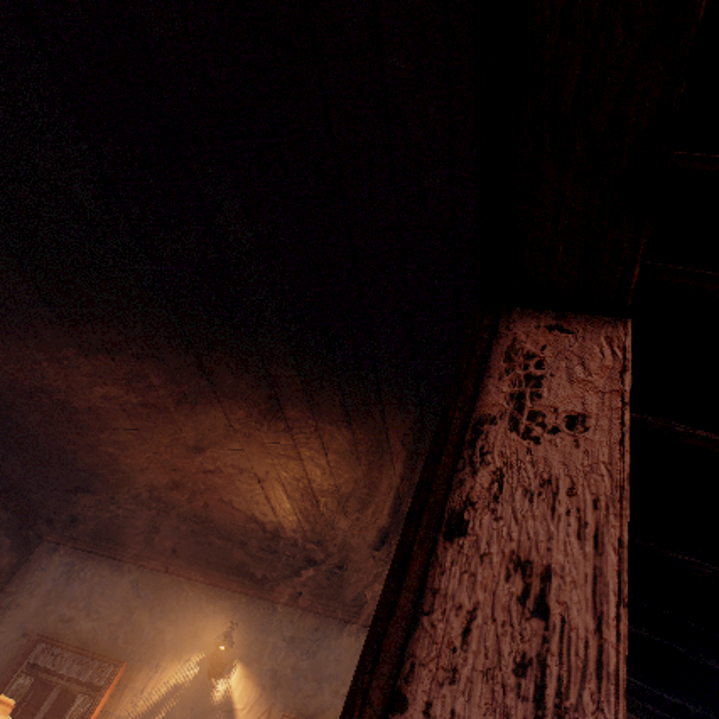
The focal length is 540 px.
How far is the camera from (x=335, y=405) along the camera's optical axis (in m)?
4.57

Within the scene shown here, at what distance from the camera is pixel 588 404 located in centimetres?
90

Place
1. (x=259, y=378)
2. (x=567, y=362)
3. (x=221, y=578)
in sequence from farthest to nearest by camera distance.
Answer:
(x=221, y=578)
(x=259, y=378)
(x=567, y=362)

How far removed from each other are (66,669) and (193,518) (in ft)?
9.67

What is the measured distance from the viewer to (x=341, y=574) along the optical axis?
706cm

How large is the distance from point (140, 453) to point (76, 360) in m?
1.46

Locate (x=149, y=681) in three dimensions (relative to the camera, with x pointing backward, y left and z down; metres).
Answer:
(-7.64, 2.83, 4.43)

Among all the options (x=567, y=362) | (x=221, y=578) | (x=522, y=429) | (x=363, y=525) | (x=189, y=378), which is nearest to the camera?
(x=522, y=429)

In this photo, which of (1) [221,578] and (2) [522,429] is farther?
(1) [221,578]

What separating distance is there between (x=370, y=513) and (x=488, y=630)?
5.17m

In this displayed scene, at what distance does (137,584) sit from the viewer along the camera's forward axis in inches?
345

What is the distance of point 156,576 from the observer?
347 inches

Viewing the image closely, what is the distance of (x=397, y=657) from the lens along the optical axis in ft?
2.11

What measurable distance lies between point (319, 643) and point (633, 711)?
15.1 feet

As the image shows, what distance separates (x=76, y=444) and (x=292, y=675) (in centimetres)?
411

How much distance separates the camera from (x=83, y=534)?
9399mm

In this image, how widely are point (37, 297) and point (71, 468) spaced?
335 centimetres

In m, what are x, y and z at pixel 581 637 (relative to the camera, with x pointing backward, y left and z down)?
(-0.63, -0.28, 0.35)

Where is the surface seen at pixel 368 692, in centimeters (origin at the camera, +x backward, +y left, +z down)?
(-62, -1, 39)

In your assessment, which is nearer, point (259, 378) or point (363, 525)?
point (259, 378)

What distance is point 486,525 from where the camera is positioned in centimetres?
77

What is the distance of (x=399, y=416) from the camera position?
4.37 metres

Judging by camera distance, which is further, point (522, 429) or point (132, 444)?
point (132, 444)
